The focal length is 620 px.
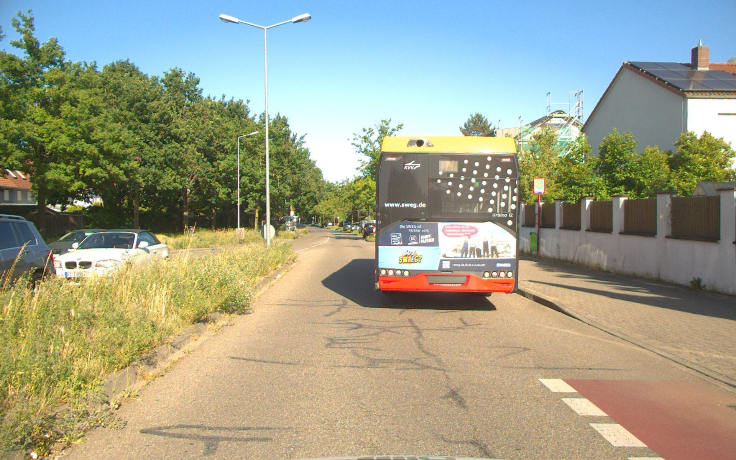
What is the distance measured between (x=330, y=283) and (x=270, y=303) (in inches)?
164

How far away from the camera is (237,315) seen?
1024 centimetres

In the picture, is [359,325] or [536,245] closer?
[359,325]

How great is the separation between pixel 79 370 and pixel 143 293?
3269 millimetres

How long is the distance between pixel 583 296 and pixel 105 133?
31.4 m

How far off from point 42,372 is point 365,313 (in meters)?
6.54

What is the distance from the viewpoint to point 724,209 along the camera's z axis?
40.9 ft

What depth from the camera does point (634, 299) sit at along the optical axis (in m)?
12.1

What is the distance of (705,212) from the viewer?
13.4 meters

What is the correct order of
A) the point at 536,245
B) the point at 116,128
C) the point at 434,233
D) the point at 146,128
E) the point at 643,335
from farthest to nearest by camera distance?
1. the point at 146,128
2. the point at 116,128
3. the point at 536,245
4. the point at 434,233
5. the point at 643,335

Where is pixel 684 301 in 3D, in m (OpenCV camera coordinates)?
(5.82, 1.33, 11.61)

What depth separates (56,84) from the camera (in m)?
36.5

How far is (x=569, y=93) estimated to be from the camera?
53.9 m

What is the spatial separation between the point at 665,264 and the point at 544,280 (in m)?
2.89

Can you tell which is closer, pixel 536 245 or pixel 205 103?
pixel 536 245

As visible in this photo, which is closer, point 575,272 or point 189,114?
point 575,272

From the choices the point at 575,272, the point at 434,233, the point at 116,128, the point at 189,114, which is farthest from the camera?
the point at 189,114

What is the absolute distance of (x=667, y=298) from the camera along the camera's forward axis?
12.1 meters

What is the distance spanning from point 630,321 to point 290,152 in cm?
4829

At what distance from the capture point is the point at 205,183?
61.1 metres

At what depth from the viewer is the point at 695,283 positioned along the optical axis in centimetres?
1336

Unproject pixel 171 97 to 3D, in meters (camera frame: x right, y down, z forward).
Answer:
(-20.12, -12.26, 61.57)

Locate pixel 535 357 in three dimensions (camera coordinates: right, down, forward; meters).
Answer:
(1.94, 1.50, 7.41)
